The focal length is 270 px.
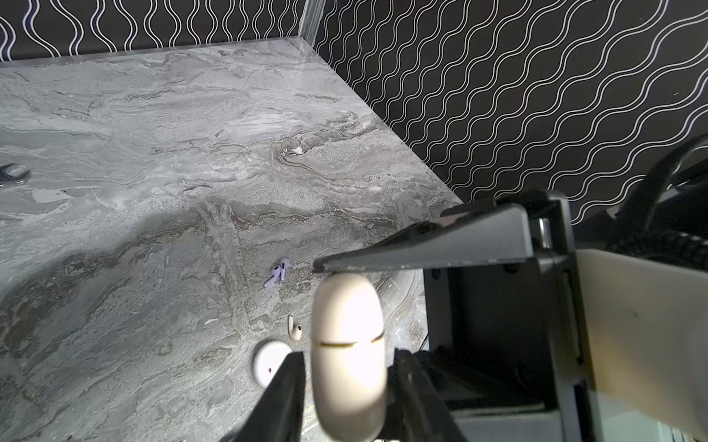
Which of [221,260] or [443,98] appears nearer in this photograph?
[221,260]

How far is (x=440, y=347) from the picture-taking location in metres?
0.148

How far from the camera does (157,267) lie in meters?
0.346

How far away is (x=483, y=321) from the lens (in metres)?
0.129

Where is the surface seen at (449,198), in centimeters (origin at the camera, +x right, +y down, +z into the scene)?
(23.8, -5.5, 68.4)

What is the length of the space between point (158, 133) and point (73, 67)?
0.168m

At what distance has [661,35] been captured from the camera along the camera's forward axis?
413 mm

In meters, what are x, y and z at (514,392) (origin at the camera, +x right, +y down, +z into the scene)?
(0.063, 0.063, 0.110)

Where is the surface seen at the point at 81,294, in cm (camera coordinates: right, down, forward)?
(-30.3, 7.7, 30.3)

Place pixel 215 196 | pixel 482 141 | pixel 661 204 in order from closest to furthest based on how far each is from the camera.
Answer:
pixel 661 204, pixel 215 196, pixel 482 141

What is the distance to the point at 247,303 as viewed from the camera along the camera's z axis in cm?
37.2

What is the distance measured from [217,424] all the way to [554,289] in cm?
34.9

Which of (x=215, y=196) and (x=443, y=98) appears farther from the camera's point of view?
(x=443, y=98)

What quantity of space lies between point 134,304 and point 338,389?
1.159 feet

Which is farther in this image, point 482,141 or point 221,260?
point 482,141

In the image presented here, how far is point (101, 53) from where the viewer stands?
480 mm

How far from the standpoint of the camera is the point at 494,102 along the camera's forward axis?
1.943ft

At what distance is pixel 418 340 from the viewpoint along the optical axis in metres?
0.456

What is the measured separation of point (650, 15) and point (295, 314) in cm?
68.2

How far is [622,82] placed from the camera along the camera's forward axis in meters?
0.462

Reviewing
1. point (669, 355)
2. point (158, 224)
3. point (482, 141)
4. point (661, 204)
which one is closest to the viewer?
point (669, 355)

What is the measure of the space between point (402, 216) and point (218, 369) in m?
0.408

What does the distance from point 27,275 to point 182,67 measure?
1.346ft
